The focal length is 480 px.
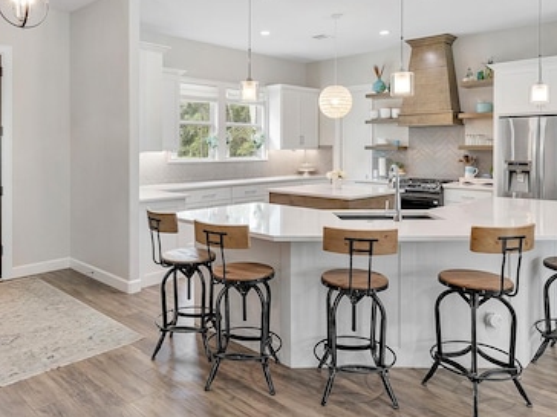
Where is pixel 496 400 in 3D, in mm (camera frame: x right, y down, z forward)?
(1218, 1076, 2879)

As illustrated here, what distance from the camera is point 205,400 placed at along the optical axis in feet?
9.13

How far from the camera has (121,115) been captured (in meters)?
4.55

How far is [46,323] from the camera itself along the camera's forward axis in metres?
3.84

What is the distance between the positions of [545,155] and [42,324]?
5550 mm

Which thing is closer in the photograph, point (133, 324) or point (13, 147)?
point (133, 324)

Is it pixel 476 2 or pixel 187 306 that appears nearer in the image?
pixel 187 306

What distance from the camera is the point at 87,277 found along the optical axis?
5147 millimetres

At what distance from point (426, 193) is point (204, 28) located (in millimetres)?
3726

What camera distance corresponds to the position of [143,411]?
105 inches

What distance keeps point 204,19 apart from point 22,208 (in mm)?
3064

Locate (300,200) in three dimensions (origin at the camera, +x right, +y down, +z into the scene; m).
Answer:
(0.26, -0.10, 5.83)

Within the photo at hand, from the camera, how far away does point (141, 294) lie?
184 inches

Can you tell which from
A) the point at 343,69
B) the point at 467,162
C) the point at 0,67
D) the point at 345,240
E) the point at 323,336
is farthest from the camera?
the point at 343,69

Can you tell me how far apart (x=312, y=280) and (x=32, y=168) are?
3.65 m

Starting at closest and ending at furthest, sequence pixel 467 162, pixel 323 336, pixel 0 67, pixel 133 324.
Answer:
pixel 323 336 < pixel 133 324 < pixel 0 67 < pixel 467 162

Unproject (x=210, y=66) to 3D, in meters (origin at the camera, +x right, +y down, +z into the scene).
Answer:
(-1.04, -2.15, 6.97)

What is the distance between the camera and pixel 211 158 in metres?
7.10

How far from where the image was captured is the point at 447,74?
21.7ft

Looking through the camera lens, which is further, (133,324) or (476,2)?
(476,2)

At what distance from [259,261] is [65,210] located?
10.5 ft

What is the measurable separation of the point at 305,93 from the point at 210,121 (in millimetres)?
1904

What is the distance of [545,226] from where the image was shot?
329 centimetres
